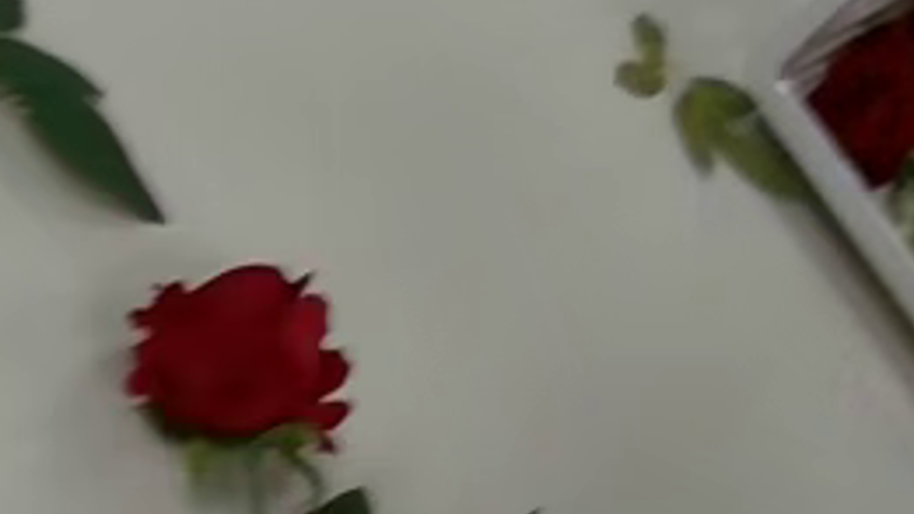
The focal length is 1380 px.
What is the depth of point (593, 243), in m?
0.75
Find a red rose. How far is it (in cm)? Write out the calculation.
Pixel: (260, 351)
Endpoints: (134, 354), (341, 354)
Span in pixels = 341 - 134 = 207 px
Actual span ≈ 7.9 cm
Distance = focal length · actual span / span in pixels = 1380 · 7.9 / 207 = 52.7 cm
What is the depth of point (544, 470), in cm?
64.0
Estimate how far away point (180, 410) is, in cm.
49.6
